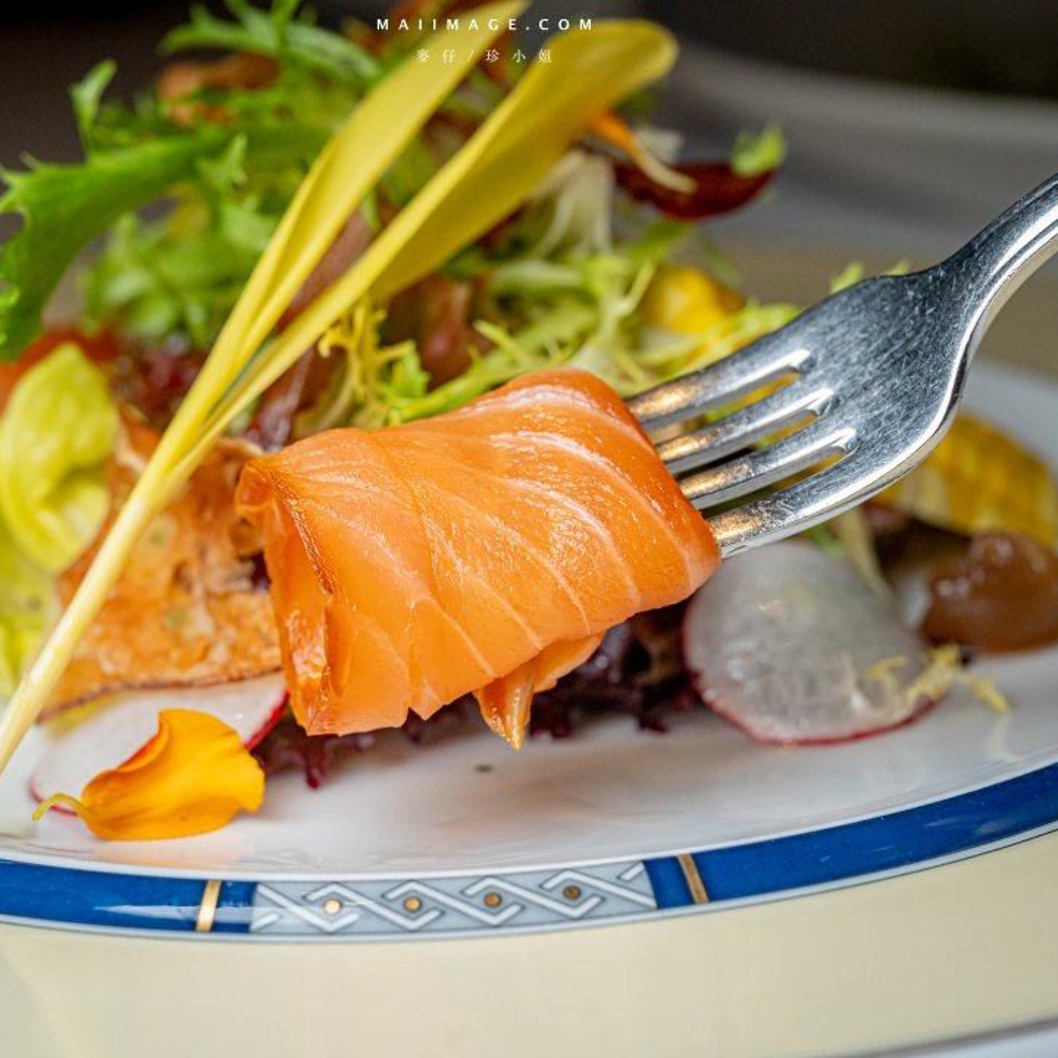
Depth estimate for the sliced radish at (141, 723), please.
From where the picture was taken, the sliced radish at (141, 723) is about 10.9 inches away.
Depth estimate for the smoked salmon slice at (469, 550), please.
From where the picture was taken, the smoked salmon slice at (469, 550) is about 9.6 inches away.
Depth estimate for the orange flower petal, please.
From where the picture was taken, the orange flower petal is about 10.1 inches away.
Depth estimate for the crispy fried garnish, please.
From where the picture was taken, the crispy fried garnish is about 11.3 inches away.
